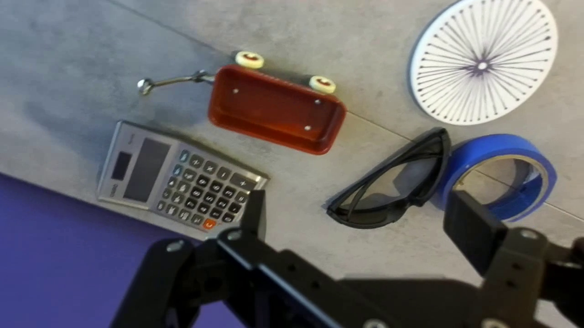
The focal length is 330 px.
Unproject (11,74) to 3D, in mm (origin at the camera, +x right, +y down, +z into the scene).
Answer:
(-254, -82, 302)

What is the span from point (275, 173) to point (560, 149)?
10.48 inches

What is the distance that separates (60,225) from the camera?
0.375 metres

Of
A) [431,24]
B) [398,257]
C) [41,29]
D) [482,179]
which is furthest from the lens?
[398,257]

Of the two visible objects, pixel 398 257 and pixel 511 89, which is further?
pixel 398 257

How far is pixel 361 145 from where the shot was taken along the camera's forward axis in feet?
1.044

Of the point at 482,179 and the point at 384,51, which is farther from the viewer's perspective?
the point at 482,179

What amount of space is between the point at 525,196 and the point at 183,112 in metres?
0.337

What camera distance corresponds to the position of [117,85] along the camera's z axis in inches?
11.94

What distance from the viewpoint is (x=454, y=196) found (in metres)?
0.151

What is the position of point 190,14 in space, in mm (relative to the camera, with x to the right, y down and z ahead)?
(-81, -119, 264)

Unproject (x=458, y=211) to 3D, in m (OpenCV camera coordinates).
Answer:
(0.073, 0.021, 0.148)

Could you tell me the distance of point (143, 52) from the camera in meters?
0.285

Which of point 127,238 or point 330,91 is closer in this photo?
point 330,91

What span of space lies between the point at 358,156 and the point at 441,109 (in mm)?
85

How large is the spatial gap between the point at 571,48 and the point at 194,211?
0.366 meters

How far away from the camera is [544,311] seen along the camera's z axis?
452 mm

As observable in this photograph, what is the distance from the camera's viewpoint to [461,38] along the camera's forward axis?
252 mm

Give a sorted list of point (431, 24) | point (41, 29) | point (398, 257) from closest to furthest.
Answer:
point (431, 24) → point (41, 29) → point (398, 257)

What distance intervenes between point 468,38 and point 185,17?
218mm

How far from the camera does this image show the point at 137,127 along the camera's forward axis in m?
0.303

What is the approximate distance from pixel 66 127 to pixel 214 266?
30.4 cm

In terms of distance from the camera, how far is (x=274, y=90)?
267 mm
